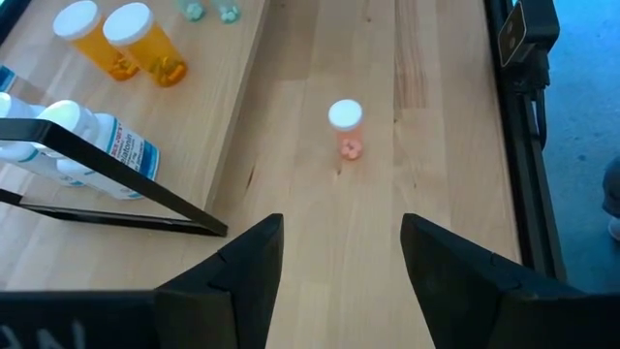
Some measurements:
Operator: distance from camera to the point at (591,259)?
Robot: 91.6cm
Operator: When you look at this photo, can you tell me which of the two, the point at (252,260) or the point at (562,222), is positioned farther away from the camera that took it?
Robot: the point at (562,222)
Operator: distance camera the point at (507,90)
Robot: 29.8cm
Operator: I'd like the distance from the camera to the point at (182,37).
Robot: 35.3cm
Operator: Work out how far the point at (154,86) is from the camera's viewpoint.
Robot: 32.8cm
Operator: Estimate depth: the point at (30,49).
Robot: 48.1cm
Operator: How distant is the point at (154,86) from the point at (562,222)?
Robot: 117.4cm
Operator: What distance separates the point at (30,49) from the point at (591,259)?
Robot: 140.4cm
